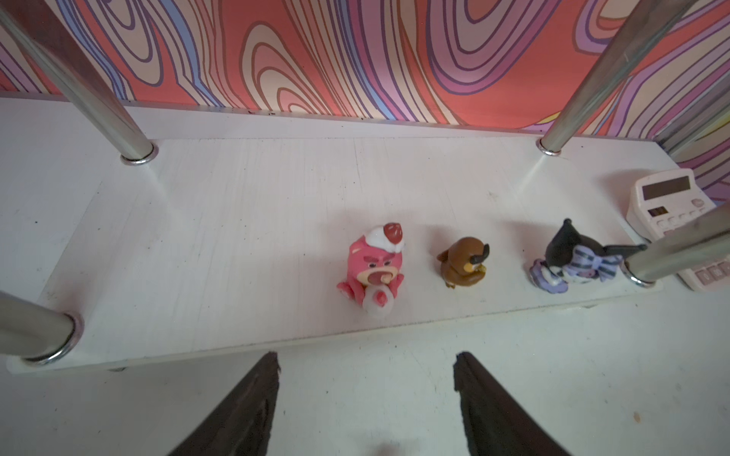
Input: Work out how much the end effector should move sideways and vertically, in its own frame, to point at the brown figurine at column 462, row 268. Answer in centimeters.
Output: 7 to the right, 2 down
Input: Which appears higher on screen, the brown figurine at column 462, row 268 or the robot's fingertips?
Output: the brown figurine at column 462, row 268
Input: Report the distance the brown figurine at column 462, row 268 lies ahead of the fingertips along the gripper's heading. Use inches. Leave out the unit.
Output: 3
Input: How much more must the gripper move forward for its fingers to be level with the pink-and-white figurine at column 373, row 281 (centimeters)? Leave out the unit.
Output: 7
